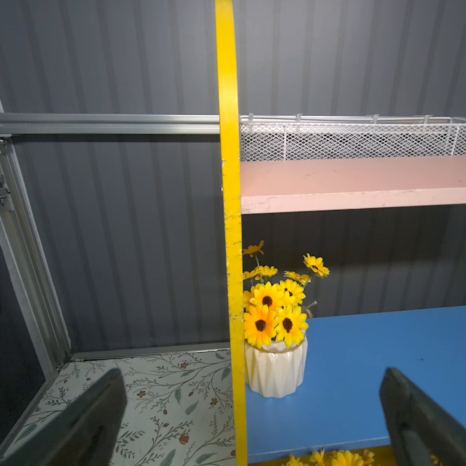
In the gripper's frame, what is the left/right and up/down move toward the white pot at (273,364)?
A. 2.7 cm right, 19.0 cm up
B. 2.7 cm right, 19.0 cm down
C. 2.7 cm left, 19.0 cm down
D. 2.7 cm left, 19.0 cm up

B. 2.7 cm right, 19.0 cm down

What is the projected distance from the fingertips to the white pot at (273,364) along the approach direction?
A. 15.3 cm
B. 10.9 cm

A. 15.3 cm

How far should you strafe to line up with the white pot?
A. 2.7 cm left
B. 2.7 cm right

B. 2.7 cm right

